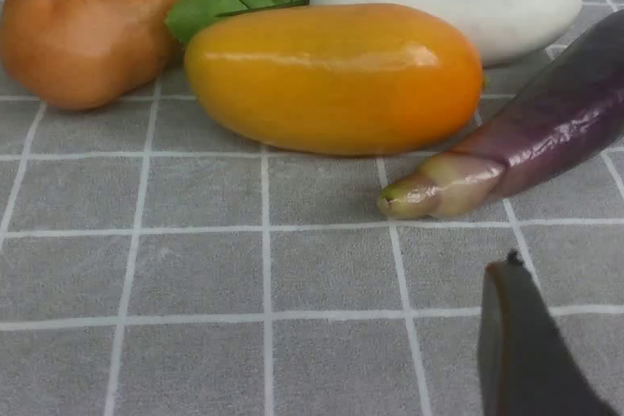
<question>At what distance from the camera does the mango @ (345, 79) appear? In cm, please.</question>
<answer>26.7 centimetres.</answer>
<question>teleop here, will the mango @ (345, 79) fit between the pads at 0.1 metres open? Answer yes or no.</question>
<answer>Yes.</answer>
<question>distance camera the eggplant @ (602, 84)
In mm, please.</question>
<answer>293 millimetres.</answer>
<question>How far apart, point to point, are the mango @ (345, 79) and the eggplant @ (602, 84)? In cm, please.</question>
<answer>10.8 centimetres.</answer>
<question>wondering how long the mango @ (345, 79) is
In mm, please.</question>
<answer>113 millimetres.</answer>
